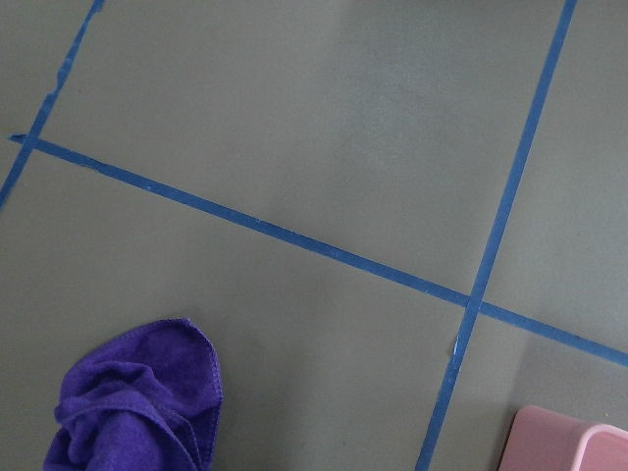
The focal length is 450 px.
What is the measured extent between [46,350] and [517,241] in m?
0.397

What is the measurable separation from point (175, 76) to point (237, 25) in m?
0.073

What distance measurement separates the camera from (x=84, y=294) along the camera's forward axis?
373mm

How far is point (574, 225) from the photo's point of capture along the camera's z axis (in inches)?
15.03

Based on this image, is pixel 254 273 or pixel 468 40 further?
pixel 468 40

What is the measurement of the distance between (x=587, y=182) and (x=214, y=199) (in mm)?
318

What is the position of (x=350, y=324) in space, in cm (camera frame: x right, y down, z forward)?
(2.9, 7.4, 36.9)

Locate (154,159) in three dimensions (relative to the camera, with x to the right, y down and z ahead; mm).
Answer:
(-138, -64, 389)

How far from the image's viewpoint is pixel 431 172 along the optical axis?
0.388 m

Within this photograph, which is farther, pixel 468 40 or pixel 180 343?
pixel 468 40

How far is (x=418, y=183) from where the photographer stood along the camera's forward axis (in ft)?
1.269

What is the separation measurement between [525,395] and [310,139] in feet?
0.897

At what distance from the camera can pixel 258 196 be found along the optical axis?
38.5cm

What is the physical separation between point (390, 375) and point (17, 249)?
325mm

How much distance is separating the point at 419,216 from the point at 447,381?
0.135 meters

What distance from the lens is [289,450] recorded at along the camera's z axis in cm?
35.6

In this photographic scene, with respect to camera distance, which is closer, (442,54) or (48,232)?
(48,232)

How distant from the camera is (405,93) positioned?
398mm

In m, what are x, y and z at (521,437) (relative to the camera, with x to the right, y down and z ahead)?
(0.152, 0.150, 0.334)

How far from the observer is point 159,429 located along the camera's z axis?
297 millimetres

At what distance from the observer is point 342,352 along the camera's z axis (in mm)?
366
